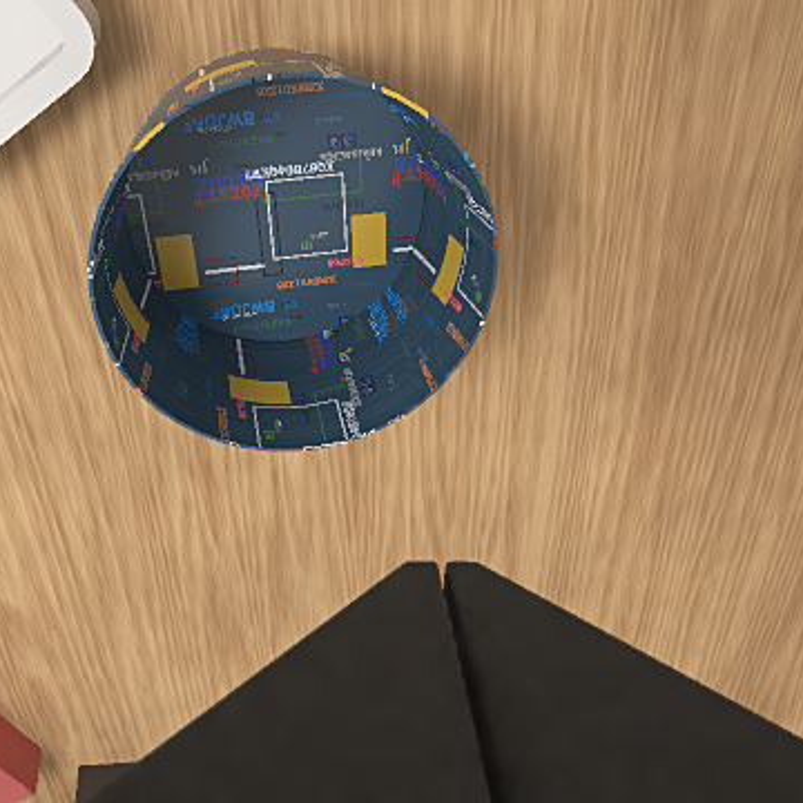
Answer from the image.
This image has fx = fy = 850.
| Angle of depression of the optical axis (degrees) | 54° |
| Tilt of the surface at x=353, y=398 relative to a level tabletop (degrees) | 84° |
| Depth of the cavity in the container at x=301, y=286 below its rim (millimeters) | 54 millimetres |
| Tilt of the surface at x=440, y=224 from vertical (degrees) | 7° |
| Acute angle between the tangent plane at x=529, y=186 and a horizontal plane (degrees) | 0° |
